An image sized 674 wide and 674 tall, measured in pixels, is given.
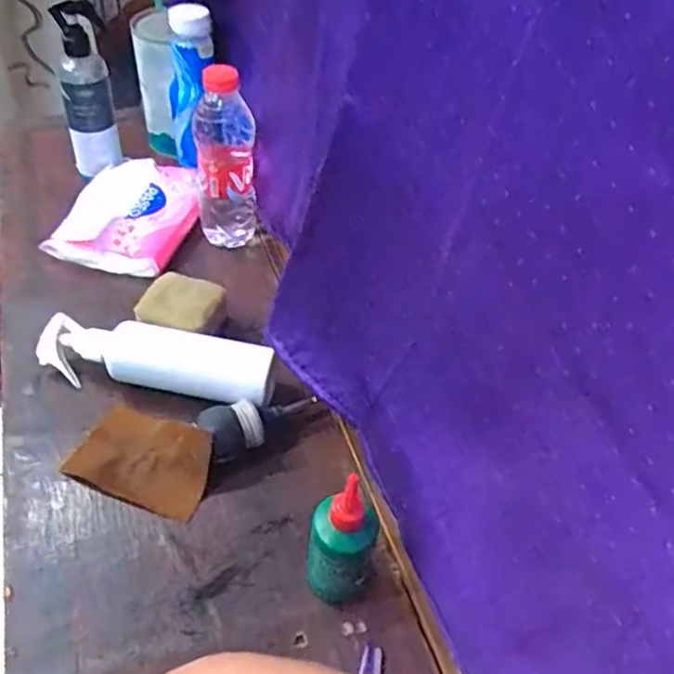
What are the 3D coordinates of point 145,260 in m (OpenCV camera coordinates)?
(-0.185, -0.074, 0.655)

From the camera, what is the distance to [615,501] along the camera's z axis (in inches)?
10.63

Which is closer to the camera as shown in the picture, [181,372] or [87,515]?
[87,515]

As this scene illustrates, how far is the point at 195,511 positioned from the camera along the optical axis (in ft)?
1.608

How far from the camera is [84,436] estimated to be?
21.07 inches

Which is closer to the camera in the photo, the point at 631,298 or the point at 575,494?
the point at 631,298

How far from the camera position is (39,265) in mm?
674

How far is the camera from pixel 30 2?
54.23 inches

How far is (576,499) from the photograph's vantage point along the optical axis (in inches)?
11.54

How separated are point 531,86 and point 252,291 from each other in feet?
1.405

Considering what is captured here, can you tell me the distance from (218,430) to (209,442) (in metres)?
0.012

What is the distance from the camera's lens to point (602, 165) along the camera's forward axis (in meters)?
0.242

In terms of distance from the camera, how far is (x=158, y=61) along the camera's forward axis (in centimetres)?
75.4

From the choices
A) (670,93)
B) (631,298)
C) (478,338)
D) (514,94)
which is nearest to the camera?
(670,93)

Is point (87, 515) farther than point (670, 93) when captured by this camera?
Yes

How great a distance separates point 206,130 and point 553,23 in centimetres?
45.2

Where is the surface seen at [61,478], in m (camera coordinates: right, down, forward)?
(-0.205, 0.105, 0.507)

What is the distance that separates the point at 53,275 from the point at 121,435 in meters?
0.231

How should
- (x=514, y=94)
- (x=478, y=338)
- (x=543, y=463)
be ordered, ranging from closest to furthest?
(x=514, y=94) < (x=543, y=463) < (x=478, y=338)

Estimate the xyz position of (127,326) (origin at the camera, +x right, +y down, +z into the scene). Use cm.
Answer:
(-17.3, -0.9, 56.3)

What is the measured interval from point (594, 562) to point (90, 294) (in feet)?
1.770

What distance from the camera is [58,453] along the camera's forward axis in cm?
52.2

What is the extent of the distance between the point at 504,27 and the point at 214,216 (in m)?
0.457
